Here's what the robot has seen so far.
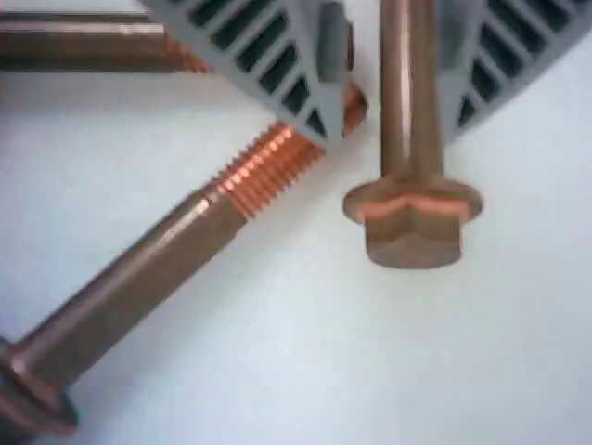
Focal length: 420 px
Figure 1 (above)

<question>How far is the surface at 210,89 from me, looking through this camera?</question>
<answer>~156mm</answer>
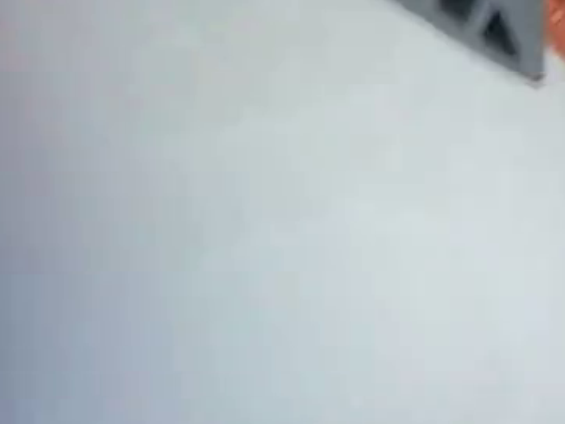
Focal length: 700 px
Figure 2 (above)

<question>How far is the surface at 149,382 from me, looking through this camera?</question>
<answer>~197mm</answer>
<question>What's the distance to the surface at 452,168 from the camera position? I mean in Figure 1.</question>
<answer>~163mm</answer>
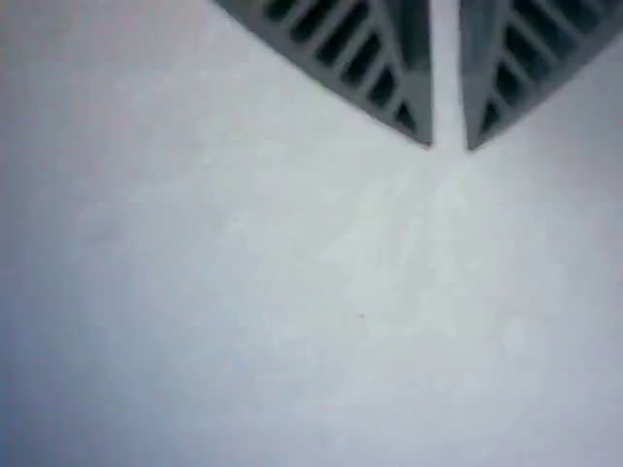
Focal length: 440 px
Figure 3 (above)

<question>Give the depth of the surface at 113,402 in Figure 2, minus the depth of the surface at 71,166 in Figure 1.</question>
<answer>38mm</answer>
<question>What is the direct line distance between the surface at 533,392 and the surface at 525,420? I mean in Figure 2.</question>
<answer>~8mm</answer>
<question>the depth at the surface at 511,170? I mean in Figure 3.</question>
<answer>~206mm</answer>
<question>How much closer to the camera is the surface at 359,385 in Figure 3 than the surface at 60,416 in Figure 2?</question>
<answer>35mm</answer>
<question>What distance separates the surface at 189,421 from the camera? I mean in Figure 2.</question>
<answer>~196mm</answer>
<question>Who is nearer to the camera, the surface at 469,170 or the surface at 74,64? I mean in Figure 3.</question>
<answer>The surface at 469,170</answer>
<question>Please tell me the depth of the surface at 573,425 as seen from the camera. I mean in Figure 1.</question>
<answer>~182mm</answer>
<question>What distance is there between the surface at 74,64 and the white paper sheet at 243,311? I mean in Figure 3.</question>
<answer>~170mm</answer>
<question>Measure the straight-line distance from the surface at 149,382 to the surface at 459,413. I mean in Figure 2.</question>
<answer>~85mm</answer>
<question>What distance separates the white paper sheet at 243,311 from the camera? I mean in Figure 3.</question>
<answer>~180mm</answer>
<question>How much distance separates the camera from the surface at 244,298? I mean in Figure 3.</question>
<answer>~183mm</answer>
